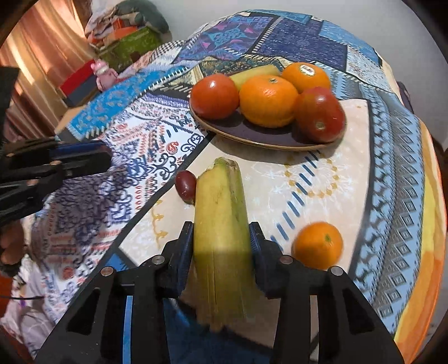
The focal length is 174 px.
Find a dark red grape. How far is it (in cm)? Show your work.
Position in the image: (184, 185)
Edges: (184, 201), (186, 170)
Apparent span = √((186 - 184)² + (201 - 170)²) = 31 px
Actual span ≈ 2.5 cm
Depth = focal length · actual span / apparent span = 174 · 2.5 / 31 = 14.0 cm
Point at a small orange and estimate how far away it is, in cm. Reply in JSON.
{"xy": [318, 245], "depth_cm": 8.6}
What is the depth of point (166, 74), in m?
0.288
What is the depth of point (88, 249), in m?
0.114
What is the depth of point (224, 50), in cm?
29.6
